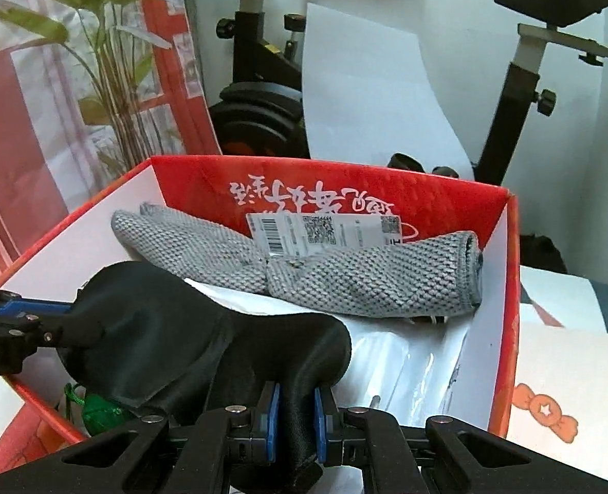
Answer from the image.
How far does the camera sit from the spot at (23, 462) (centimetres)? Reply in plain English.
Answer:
The camera is separated from the spot at (23, 462) by 22.0 centimeters.
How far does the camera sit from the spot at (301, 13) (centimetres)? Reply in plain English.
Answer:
The camera is separated from the spot at (301, 13) by 95.9 centimeters.
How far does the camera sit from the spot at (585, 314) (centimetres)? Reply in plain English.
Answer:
The camera is separated from the spot at (585, 314) by 28.7 centimeters.
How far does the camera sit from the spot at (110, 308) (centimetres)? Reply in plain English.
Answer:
The camera is separated from the spot at (110, 308) by 20.9 centimeters.
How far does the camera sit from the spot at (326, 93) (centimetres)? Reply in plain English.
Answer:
The camera is separated from the spot at (326, 93) by 77.5 centimeters.
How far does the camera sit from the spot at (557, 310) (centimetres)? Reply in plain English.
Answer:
The camera is separated from the spot at (557, 310) by 29.9 centimeters.
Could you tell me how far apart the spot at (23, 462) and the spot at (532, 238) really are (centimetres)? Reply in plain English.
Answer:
The spot at (23, 462) and the spot at (532, 238) sit about 121.6 centimeters from each other.
